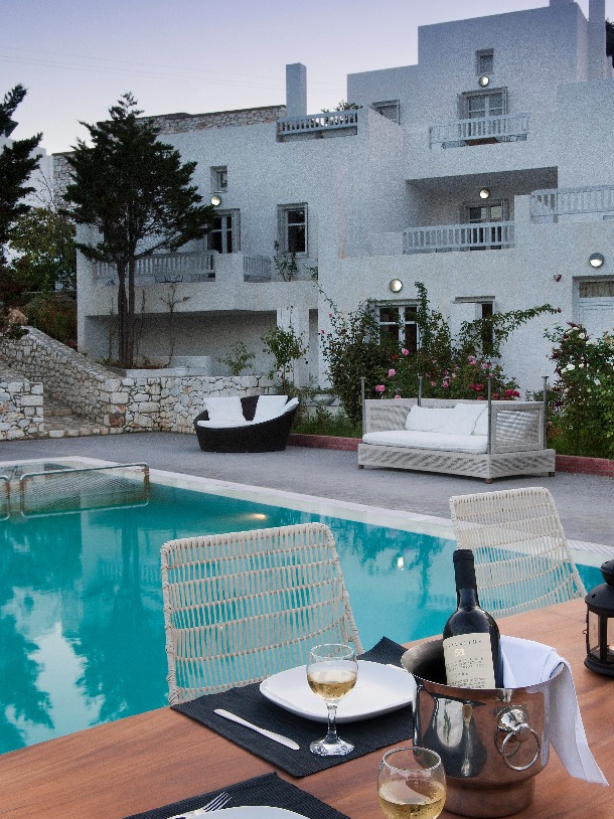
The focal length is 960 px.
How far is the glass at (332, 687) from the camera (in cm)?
148.5
